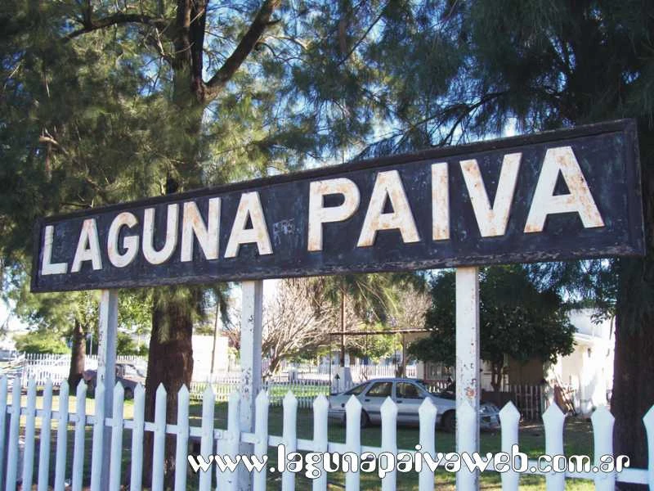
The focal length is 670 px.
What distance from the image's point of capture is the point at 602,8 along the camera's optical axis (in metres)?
4.83

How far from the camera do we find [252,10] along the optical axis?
889cm

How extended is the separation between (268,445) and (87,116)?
15.6 feet

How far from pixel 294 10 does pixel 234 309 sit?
429 centimetres

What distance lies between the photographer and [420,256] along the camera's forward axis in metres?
3.45

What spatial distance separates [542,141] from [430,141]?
2.95m

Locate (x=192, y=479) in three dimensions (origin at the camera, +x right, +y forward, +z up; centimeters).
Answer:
(-161, 801, -279)

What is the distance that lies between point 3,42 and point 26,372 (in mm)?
25722

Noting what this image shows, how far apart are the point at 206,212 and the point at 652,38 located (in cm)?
325

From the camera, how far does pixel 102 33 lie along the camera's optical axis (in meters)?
8.58

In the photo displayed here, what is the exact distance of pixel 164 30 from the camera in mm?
7969

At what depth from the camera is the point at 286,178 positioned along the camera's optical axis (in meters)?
4.04

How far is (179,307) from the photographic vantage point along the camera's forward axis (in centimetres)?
781

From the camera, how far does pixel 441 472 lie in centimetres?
909

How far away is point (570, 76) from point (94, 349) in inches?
2153

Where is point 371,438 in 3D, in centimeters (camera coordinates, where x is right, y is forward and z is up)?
(98, 1469, -423)

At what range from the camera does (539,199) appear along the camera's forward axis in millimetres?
3137

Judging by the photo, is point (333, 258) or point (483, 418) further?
point (483, 418)

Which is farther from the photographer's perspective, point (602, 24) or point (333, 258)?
point (602, 24)

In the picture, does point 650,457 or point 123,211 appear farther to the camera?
point 123,211

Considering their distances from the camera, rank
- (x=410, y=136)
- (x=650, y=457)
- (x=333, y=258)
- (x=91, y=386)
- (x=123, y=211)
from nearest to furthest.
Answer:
(x=650, y=457) → (x=333, y=258) → (x=123, y=211) → (x=410, y=136) → (x=91, y=386)

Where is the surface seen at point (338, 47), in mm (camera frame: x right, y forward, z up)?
(113, 6824, 2022)

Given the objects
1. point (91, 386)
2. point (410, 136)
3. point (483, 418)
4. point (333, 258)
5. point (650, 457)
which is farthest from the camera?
point (91, 386)
